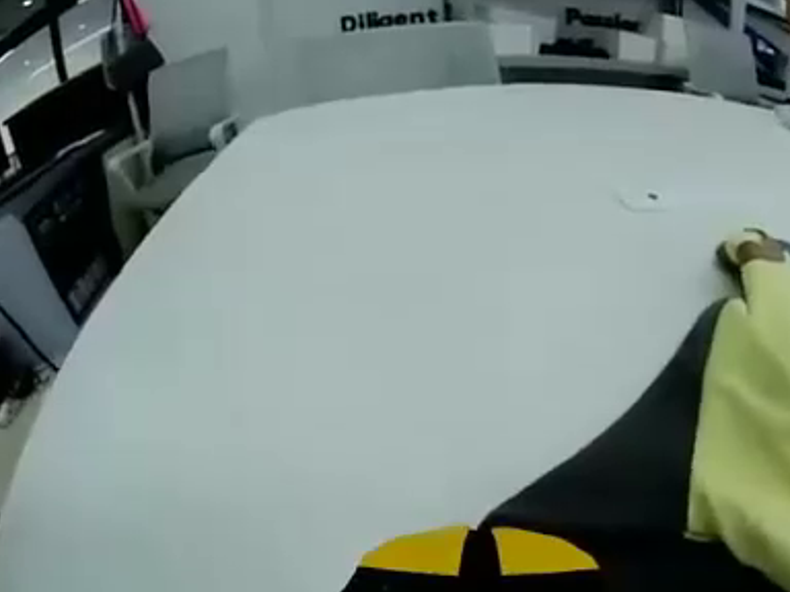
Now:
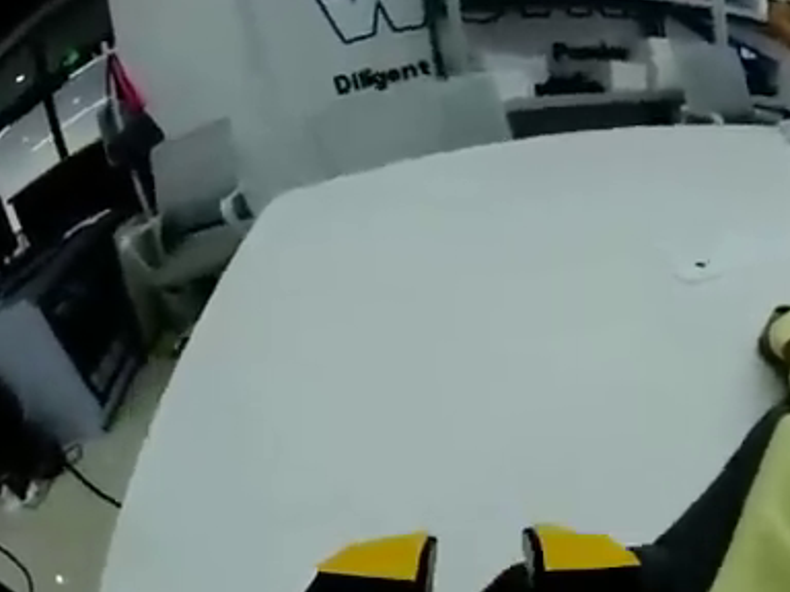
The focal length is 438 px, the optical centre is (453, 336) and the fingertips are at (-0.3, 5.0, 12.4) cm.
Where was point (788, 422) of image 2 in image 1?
[735, 304]
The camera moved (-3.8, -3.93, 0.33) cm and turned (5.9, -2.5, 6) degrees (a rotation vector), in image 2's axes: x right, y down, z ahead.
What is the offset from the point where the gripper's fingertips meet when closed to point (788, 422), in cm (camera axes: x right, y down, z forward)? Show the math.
In image 1: (735, 304)
Lens distortion: too large to triangulate
Depth ~ 16.6 cm
Right of the camera ~ 16.5 cm
Down from the camera ~ 4.2 cm
From the fingertips = (right, down, depth) - fingertips = (16.5, 4.2, 16.6) - (-0.3, 5.0, 12.4) = (16.8, -0.8, 4.2) cm
Would closing now pinch that exact spot? no
